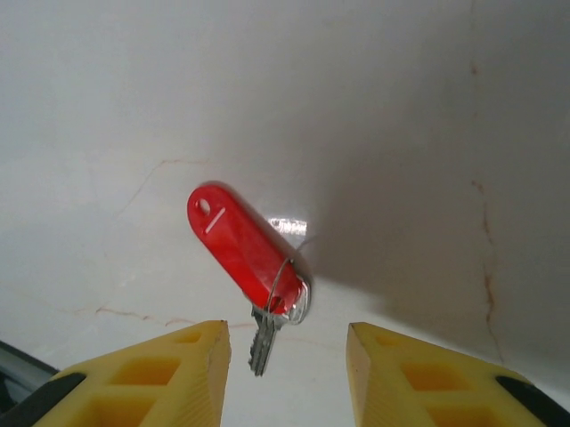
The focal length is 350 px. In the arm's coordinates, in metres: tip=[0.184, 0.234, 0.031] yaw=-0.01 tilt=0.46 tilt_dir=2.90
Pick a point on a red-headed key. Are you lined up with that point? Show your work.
Red-headed key: at (236, 240)
Spot straight below the gripper: (312, 303)
Gap right in the image ~ -0.025 m
Gap up in the image ~ 0.018 m
Image right, in the arm's axes = (cos(yaw), sin(yaw)) = (cos(-0.01), sin(-0.01)) = (1.000, -0.010)
Image up, in the arm's axes = (-sin(yaw), cos(yaw)) = (0.010, 1.000)
Move = gap right * image right + gap up * image up = -0.025 * (1.000, -0.010) + 0.018 * (0.010, 1.000) = (-0.025, 0.018) m
New position = tip + move = (0.184, 0.234) + (-0.025, 0.018) = (0.159, 0.252) m
Length of the move = sqrt((-0.025)**2 + 0.018**2) = 0.031 m
Lined up (within 0.02 m)? 0.031 >= 0.02, so no
